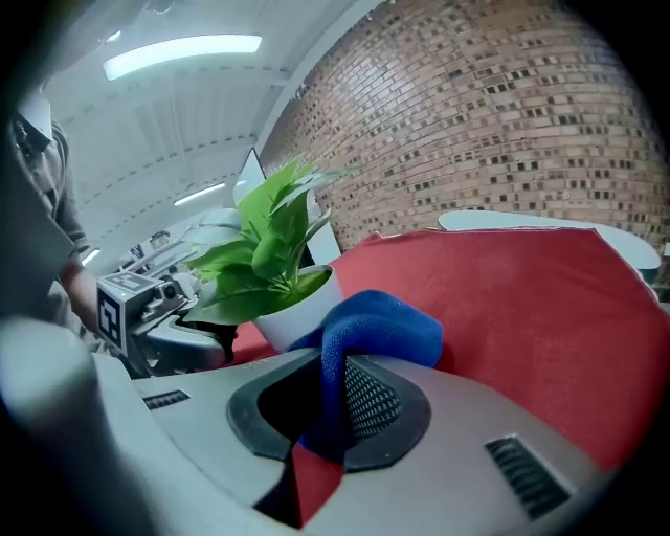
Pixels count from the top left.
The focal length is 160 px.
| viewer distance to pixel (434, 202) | 1.14 meters |
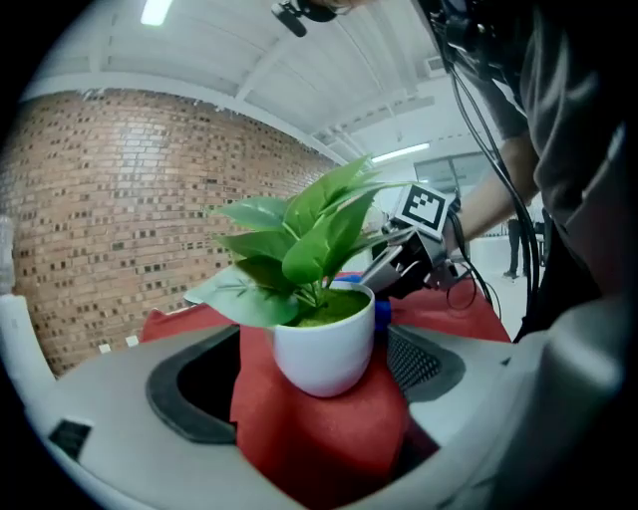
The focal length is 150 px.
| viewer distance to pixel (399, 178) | 3.87 meters |
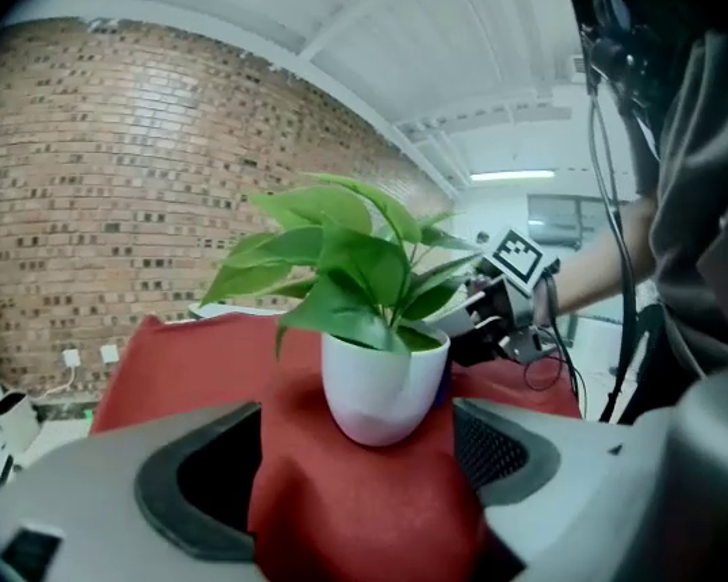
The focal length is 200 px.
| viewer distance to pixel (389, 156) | 2.42 meters |
